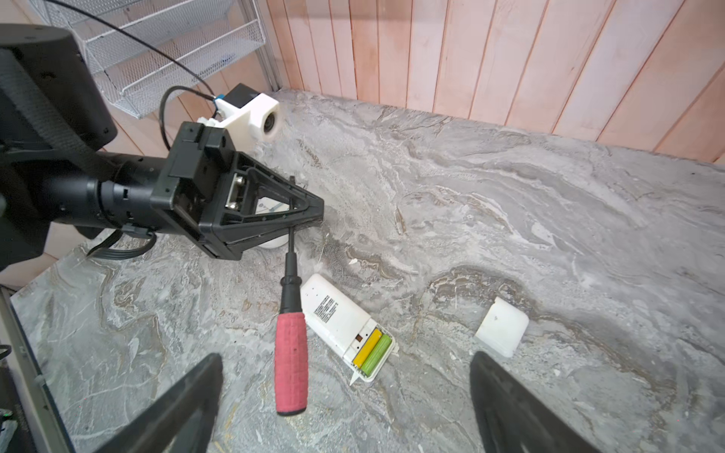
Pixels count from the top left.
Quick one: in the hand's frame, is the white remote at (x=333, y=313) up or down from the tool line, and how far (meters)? Shift 0.138 meters down.
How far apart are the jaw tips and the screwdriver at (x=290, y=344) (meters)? Looks like 0.077 meters.
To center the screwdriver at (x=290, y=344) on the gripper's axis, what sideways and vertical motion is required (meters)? You'd move 0.033 meters left and 0.049 meters down.
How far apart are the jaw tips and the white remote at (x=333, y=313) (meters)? Looks like 0.212 meters.
